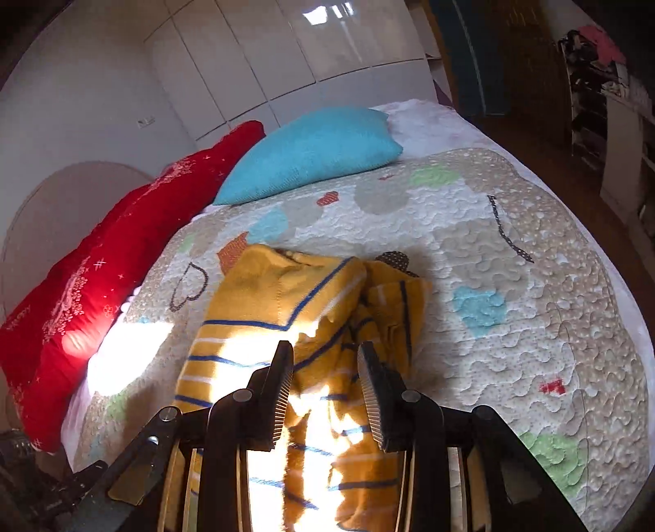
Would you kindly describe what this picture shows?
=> A gripper's two dark jaws reach toward a striped yellow cloth lying on a quilted bed with a red pillow and a turquoise pillow, in a room with shelves in the background.
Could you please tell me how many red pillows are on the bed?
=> There is one red pillow on the bed.
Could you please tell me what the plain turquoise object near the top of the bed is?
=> It is a pillow.
Relative to the camera, is point column 381, row 274 farther off than point column 149, row 151?
=> nope
How far back from the lens is the quilt at column 512, row 266 (centimetres)?
=> around 21.2 cm
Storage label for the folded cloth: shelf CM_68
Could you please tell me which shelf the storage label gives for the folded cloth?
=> The label gives shelf CM_68 for the folded cloth.
